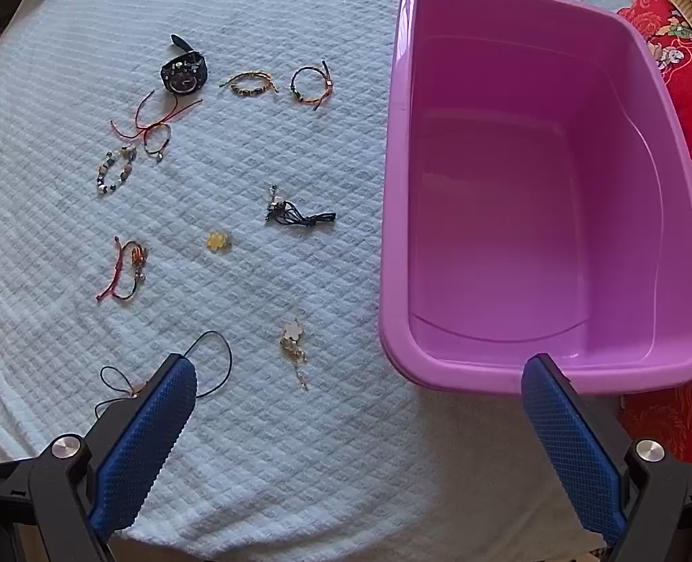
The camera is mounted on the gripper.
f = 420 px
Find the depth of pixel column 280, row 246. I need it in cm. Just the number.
45.3
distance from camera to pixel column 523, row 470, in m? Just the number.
0.370
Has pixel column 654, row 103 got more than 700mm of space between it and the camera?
No
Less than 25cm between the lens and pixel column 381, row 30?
No
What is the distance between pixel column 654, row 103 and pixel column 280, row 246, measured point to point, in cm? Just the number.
41.3
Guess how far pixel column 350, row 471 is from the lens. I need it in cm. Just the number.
39.1
